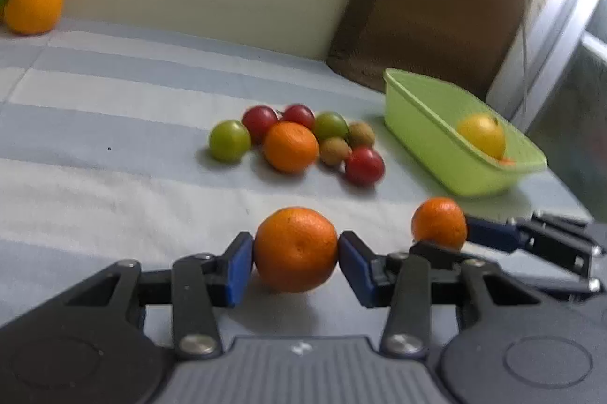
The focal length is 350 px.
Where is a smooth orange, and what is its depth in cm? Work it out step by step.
Position in the image: (296, 241)
Edges: (295, 207), (295, 292)
Apparent size = 292 - 207 = 85 px
Physical size ≈ 3.7 cm
Depth = focal length * physical size / apparent size = 350 * 3.7 / 85 = 15.2 cm
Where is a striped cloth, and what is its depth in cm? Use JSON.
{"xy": [61, 148], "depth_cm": 18.6}
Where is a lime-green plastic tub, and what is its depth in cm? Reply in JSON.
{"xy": [434, 144], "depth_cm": 30.4}
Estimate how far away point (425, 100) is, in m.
0.415
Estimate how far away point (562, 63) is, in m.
0.536
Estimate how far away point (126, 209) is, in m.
0.173
